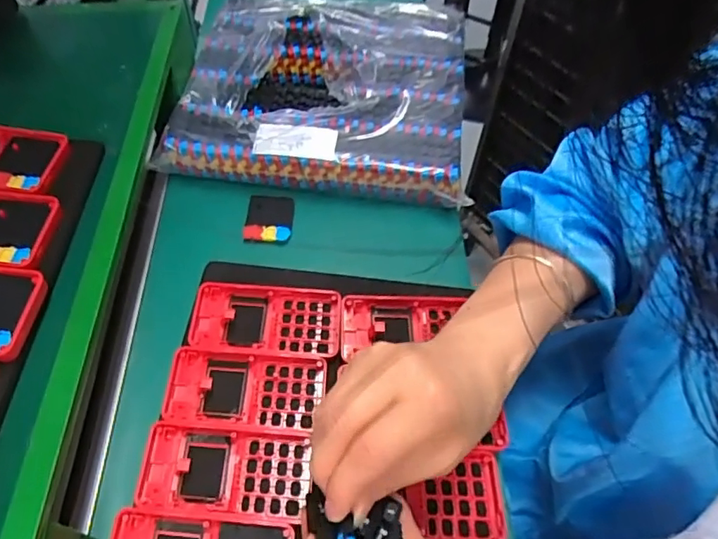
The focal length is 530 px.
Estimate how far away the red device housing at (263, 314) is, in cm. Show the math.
Opposite edges: (192, 313), (341, 325)
Actual span: about 12.7 cm
Span in the image = sqrt((341 - 192)^2 + (325 - 313)^2) = 149 px
Distance = focal length * actual span / span in the image = 530 * 12.7 / 149 = 45.2 cm
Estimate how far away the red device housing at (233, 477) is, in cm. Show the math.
Opposite edges: (142, 462), (309, 481)
Actual span: about 12.0 cm
Span in the image = sqrt((309 - 142)^2 + (481 - 462)^2) = 168 px
Distance = focal length * actual span / span in the image = 530 * 12.0 / 168 = 37.9 cm
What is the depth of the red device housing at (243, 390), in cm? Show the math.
Opposite edges: (168, 382), (323, 396)
Actual span: about 12.1 cm
Span in the image = sqrt((323 - 168)^2 + (396 - 382)^2) = 156 px
Distance = focal length * actual span / span in the image = 530 * 12.1 / 156 = 41.1 cm
